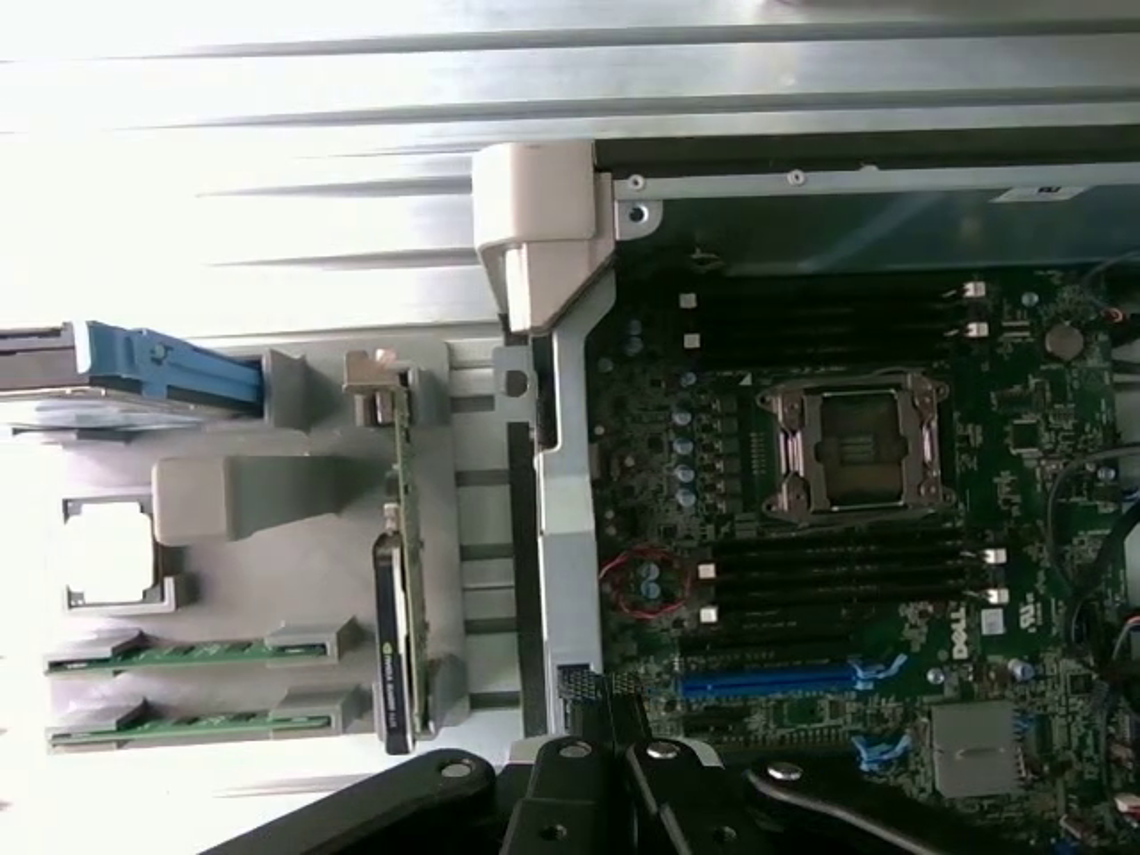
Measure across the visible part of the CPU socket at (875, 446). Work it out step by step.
True span ≈ 8.3 cm
Edge pixels: (780, 453), (937, 442)
Span in the image = √((937 − 780)² + (453 − 442)²) = 157 px
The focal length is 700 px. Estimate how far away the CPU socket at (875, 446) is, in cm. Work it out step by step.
Distance = focal length × true span / span in the image = 700 × 8.3 / 157 = 37.0 cm
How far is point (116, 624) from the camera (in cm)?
36.2
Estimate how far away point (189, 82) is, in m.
0.379
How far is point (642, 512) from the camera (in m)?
0.361
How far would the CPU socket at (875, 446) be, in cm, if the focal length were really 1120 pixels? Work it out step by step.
Distance = focal length × true span / span in the image = 1120 × 8.3 / 157 = 59.2 cm
